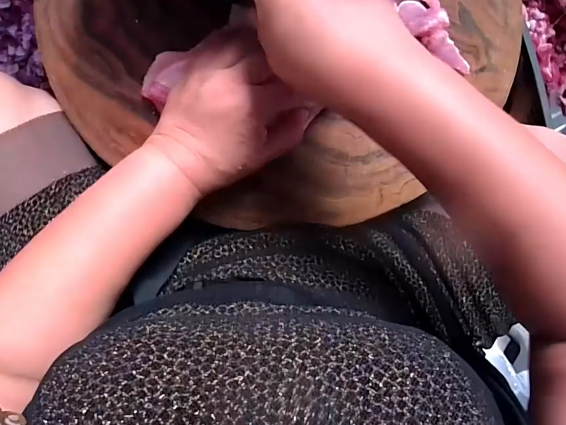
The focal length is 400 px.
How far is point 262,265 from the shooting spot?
305 millimetres

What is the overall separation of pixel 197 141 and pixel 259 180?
0.301 ft

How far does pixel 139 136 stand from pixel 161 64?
0.214 feet

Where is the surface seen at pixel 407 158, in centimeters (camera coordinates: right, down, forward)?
(6.4, -2.9, 20.0)

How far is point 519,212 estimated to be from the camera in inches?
6.89

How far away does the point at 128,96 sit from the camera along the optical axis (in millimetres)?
312

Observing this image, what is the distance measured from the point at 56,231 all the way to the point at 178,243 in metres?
0.120

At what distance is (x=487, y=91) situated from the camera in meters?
0.357

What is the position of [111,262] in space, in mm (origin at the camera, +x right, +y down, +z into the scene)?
(-110, 31, 239)

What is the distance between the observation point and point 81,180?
12.05 inches

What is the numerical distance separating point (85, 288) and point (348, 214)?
0.783ft

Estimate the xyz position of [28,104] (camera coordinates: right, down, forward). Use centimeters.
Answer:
(-19.8, -9.1, 26.5)

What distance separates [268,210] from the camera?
0.360m

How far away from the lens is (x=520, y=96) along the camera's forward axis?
1.615ft

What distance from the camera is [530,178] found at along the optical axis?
17.9 centimetres

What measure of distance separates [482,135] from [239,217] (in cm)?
22.9

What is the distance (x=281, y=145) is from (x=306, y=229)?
94mm

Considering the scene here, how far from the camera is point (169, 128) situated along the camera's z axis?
0.283 meters
